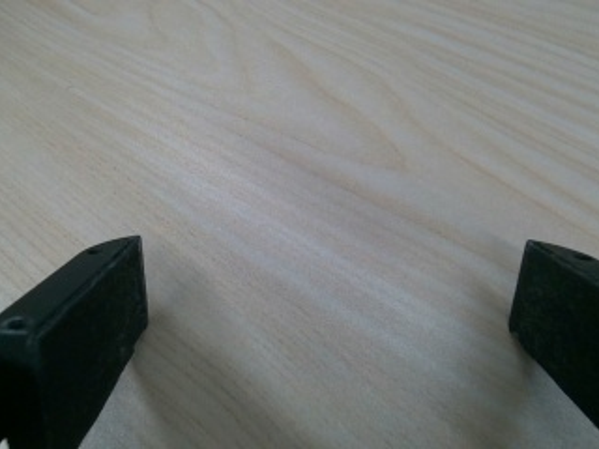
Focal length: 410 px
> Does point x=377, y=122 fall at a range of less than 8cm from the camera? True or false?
False.
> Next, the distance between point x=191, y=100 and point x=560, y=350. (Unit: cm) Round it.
The direct distance between point x=191, y=100 and point x=560, y=350 works out to 12cm.
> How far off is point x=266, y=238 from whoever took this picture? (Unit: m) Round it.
The distance from the camera to point x=266, y=238 is 0.11m.
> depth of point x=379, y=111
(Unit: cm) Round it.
Point x=379, y=111 has a depth from the camera of 13cm.
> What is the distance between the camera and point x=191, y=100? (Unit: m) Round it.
The depth of point x=191, y=100 is 0.13m.
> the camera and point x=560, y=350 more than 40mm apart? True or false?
True.
